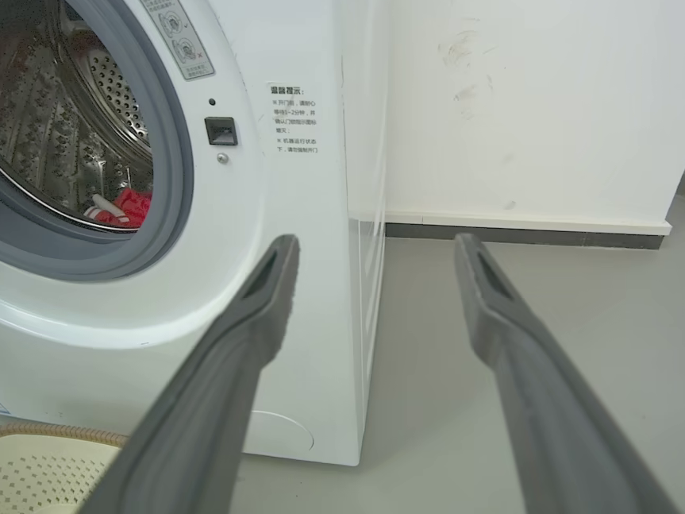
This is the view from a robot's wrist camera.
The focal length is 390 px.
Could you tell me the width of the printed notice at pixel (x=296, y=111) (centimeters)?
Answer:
Around 3.3 cm, I'd say.
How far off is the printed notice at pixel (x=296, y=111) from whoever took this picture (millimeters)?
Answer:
Roughly 275 mm.
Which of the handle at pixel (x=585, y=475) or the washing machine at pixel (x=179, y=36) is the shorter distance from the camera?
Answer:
The handle is the nearer one.
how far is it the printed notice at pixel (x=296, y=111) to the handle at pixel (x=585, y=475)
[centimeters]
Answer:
I get 26.1 cm.
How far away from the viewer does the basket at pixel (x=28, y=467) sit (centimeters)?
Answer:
Depth: 46.3 cm.
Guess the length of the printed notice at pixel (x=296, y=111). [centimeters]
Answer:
I'd put the printed notice at pixel (x=296, y=111) at 5.1 cm.
